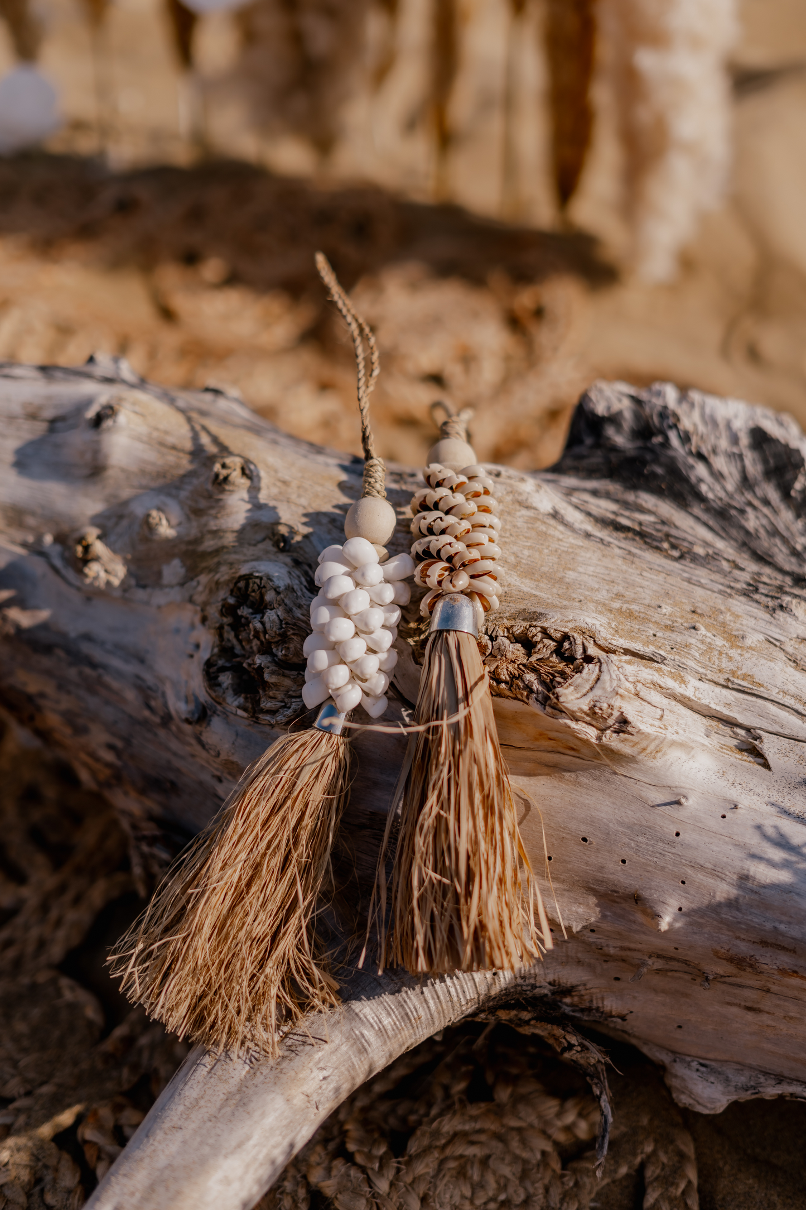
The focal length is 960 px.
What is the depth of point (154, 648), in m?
0.374
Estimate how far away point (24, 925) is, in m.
0.459
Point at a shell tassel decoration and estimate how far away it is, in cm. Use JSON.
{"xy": [279, 811], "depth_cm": 30.9}
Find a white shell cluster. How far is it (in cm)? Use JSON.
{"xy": [356, 627], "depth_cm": 31.8}
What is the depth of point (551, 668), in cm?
30.8
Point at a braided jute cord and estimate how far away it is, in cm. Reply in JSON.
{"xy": [364, 383], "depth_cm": 35.9}
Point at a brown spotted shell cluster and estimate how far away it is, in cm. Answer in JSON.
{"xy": [455, 536], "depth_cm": 32.7}
